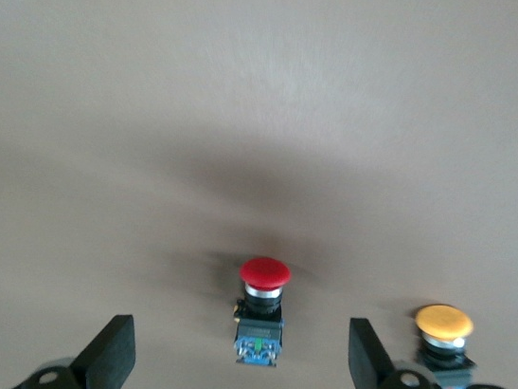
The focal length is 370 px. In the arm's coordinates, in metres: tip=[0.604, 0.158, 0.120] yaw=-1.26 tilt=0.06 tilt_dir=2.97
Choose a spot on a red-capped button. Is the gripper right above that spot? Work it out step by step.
Red-capped button: at (265, 274)
Where the gripper would land: (258, 241)
Offset right in the image: about 0.006 m
Offset up in the image: about -0.020 m
Image right, in the arm's axes = (cos(yaw), sin(yaw)) = (cos(-1.26), sin(-1.26)) = (0.306, -0.952)
Image up, in the arm's axes = (-sin(yaw), cos(yaw)) = (0.952, 0.306)
Move = offset right * image right + offset up * image up = 0.006 * (0.306, -0.952) + (-0.020) * (0.952, 0.306) = (-0.017, -0.012) m
Target = tip + move = (0.604, 0.158) + (-0.017, -0.012) = (0.587, 0.146) m
Distance to move = sqrt((-0.017)^2 + (-0.012)^2) = 0.021 m
Lined up (within 0.02 m)? 0.021 >= 0.02, so no
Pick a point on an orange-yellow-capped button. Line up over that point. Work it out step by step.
Orange-yellow-capped button: at (447, 324)
Where the gripper would land: (258, 241)
Offset right in the image: about 0.145 m
Offset up in the image: about -0.060 m
Image right, in the arm's axes = (cos(yaw), sin(yaw)) = (cos(-1.26), sin(-1.26)) = (0.306, -0.952)
Image up, in the arm's axes = (-sin(yaw), cos(yaw)) = (0.952, 0.306)
Move = offset right * image right + offset up * image up = 0.145 * (0.306, -0.952) + (-0.060) * (0.952, 0.306) = (-0.013, -0.156) m
Target = tip + move = (0.604, 0.158) + (-0.013, -0.156) = (0.591, 0.002) m
Distance to move = sqrt((-0.013)^2 + (-0.156)^2) = 0.157 m
Lined up before the move (within 0.02 m)? 0.157 >= 0.02, so no
